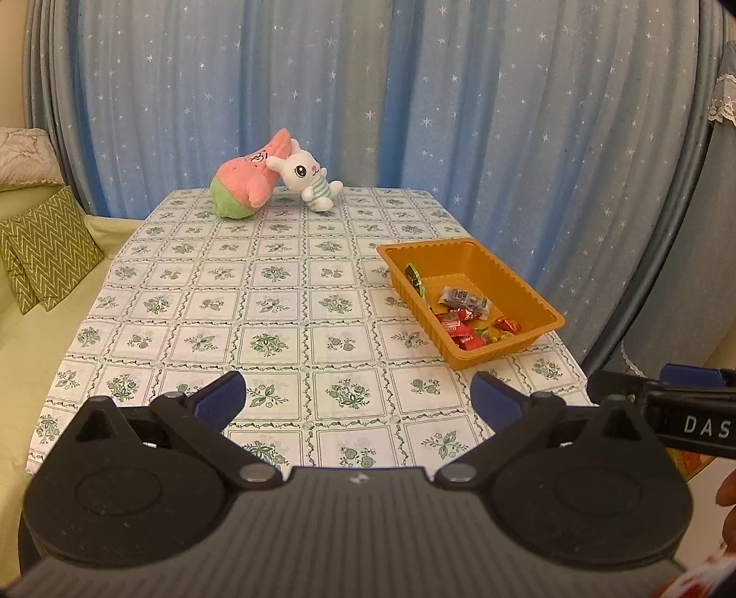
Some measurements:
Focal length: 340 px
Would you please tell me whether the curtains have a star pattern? Yes, they do.
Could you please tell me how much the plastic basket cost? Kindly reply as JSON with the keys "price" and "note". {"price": null, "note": "I'm sorry, but the price can't be told from the photo."}
what is distance of the orange tray @ (529, 295) to the camera About 502 mm from the camera.
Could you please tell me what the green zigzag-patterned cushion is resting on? The cushion is resting on the pale green sofa to the left of the table.
